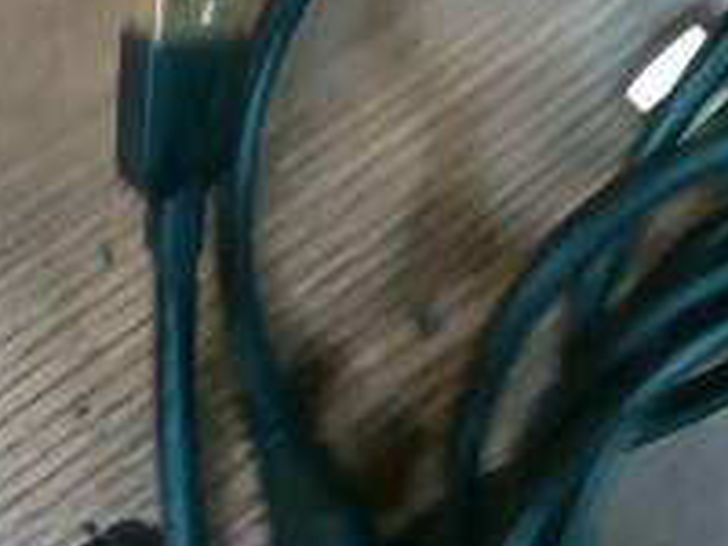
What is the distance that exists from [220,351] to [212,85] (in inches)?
1.66

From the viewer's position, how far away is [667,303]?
15.9cm

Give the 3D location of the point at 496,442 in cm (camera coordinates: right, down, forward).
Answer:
(2.0, 2.5, 17.7)

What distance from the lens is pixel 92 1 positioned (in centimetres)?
17.4

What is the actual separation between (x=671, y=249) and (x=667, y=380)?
0.97 inches

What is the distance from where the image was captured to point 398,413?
6.98 inches

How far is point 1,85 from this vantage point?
17.1 cm

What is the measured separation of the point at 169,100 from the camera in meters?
0.145

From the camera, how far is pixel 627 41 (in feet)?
0.614

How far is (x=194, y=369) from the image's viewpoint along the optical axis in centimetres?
16.9

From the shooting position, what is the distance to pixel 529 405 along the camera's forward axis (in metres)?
0.177

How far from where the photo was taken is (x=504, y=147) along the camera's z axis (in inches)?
7.19

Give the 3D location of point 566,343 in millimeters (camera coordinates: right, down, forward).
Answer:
(29, 10, 168)

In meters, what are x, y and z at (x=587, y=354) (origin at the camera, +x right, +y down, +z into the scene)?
(0.031, 0.011, 0.163)
